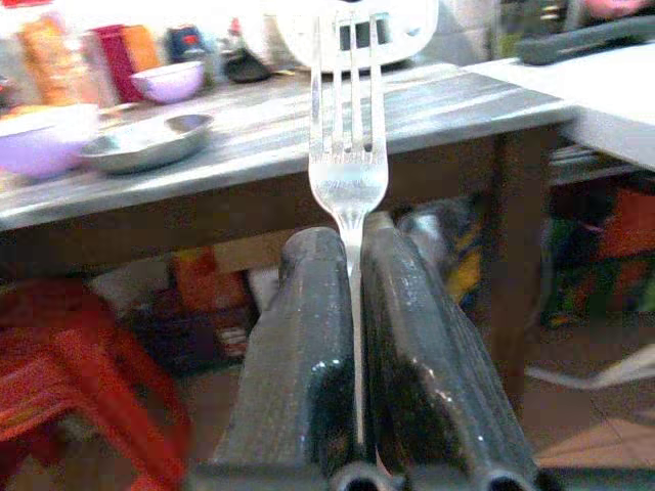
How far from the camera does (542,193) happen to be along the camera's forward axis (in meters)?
0.486

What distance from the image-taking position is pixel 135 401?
2.449 ft

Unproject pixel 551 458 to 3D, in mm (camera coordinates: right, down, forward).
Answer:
(443, 436, 811)

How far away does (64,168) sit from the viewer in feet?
1.631

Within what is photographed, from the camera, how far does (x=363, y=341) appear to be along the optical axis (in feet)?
0.260

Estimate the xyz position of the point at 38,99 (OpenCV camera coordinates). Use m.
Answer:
(-0.640, -0.307, 0.917)

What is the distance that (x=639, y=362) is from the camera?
65.9 centimetres

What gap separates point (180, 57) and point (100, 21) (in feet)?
0.693

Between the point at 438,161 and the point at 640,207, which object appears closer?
the point at 438,161

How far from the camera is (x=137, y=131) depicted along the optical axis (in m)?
0.533

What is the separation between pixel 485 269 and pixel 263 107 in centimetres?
40.6

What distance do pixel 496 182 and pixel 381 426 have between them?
1.514ft

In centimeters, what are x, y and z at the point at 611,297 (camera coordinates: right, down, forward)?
(66.6, 13.8, 96.2)

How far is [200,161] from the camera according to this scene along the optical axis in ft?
1.467

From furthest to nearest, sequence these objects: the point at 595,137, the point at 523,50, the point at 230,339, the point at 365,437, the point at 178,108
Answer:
the point at 230,339 → the point at 178,108 → the point at 523,50 → the point at 595,137 → the point at 365,437

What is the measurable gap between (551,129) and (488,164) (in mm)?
71

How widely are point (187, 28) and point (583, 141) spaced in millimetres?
828

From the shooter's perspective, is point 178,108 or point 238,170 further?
point 178,108

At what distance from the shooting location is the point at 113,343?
0.751 metres

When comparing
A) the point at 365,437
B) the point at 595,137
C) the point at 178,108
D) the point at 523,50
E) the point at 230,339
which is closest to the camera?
the point at 365,437

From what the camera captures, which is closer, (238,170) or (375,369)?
(375,369)

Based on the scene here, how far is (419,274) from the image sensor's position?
0.072 metres

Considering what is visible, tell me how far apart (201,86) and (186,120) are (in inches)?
15.42
